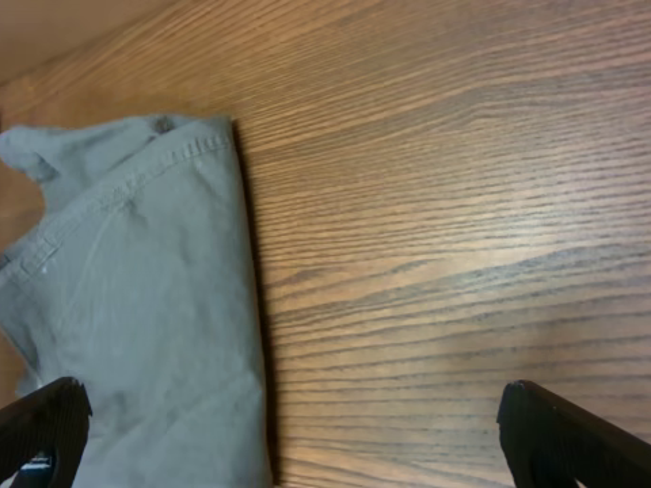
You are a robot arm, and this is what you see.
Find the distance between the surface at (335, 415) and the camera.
29.0cm

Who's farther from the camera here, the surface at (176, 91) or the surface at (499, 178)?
the surface at (176, 91)

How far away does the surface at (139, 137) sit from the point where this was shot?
34.0cm

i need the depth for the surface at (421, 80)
29.0cm

